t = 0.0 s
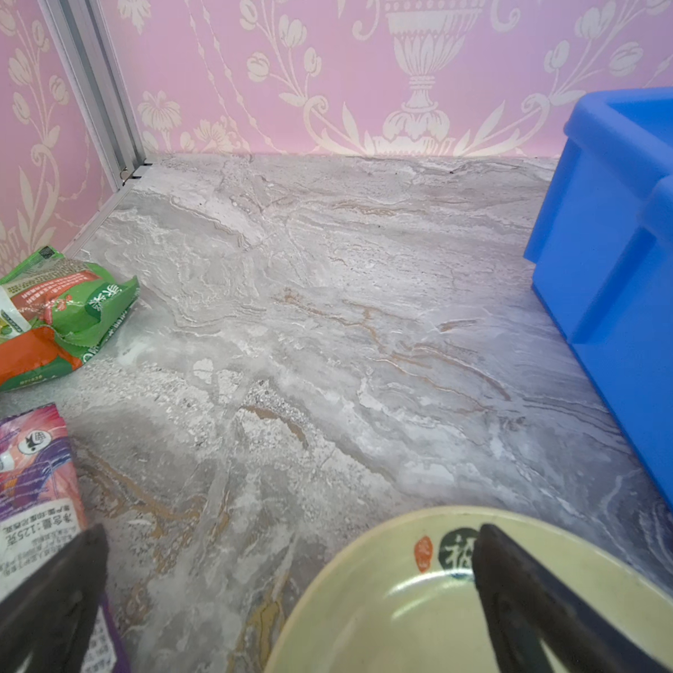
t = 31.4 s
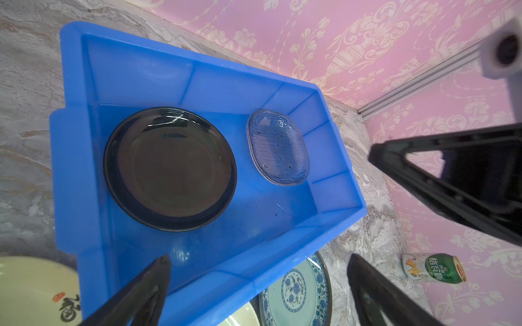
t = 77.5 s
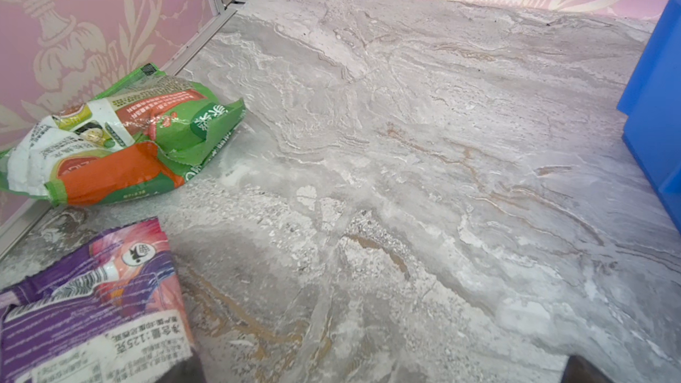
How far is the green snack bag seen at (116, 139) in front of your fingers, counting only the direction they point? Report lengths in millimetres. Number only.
129
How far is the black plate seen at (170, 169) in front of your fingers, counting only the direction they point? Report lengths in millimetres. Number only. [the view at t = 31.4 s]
134
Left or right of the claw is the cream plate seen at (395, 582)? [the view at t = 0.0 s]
right
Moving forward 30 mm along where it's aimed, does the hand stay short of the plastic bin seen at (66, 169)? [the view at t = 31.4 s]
yes
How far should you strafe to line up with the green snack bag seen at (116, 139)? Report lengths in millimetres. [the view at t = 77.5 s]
145 to the left
